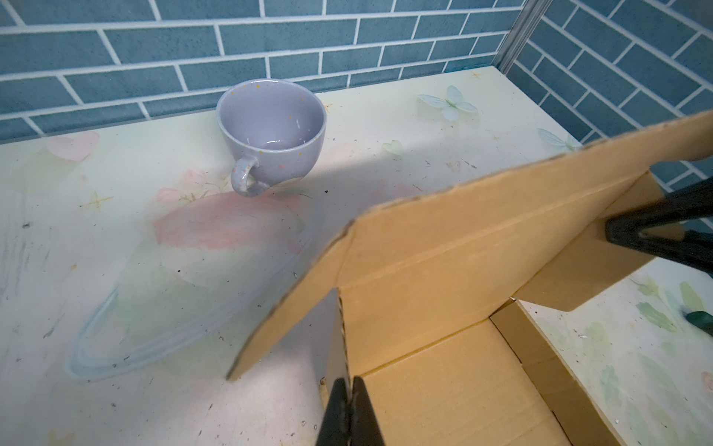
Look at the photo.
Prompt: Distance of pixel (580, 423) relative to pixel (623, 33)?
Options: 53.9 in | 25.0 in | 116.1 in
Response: 25.0 in

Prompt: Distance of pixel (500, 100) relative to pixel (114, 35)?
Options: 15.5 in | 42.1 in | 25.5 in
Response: 25.5 in

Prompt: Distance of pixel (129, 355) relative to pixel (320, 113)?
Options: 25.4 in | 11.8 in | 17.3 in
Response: 11.8 in

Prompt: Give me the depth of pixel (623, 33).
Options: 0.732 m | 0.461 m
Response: 0.461 m

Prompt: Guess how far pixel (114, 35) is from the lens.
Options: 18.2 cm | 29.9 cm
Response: 29.9 cm

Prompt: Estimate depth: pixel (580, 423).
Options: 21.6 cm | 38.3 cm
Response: 21.6 cm

